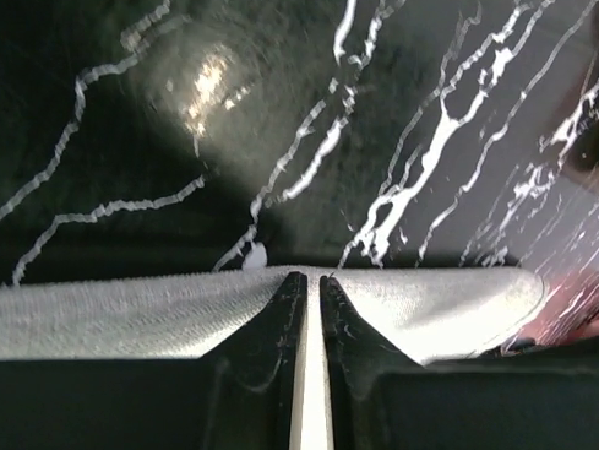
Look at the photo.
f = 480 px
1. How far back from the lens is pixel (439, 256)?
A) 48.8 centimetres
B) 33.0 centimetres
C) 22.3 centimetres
C)
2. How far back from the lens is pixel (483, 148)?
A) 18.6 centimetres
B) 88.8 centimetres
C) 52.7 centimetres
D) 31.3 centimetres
A)
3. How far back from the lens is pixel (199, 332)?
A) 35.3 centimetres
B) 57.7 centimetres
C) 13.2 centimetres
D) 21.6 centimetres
C)
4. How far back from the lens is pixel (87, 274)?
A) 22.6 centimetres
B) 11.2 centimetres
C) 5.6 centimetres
B)
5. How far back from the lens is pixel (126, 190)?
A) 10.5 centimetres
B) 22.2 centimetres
A)
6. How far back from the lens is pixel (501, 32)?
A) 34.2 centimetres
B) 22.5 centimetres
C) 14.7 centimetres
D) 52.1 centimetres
C)
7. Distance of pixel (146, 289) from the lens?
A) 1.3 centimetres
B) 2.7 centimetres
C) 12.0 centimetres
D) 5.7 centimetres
C)
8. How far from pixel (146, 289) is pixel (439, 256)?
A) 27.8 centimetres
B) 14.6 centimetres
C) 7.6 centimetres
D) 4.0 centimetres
B)
